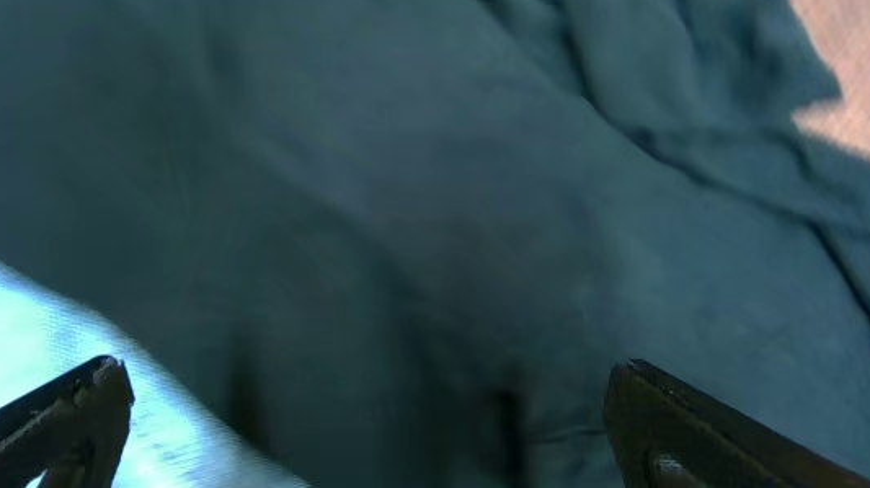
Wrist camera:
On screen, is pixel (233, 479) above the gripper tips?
No.
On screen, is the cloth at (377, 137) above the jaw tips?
Yes.
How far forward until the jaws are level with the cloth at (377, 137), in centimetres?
Roughly 9.8 centimetres.
